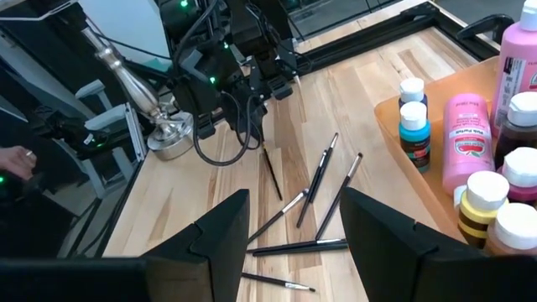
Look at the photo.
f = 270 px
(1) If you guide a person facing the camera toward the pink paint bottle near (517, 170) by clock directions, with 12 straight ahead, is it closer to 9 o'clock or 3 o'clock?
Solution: 9 o'clock
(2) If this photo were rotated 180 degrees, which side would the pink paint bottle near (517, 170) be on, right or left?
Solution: left
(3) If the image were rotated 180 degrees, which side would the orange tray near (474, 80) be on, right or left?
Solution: left
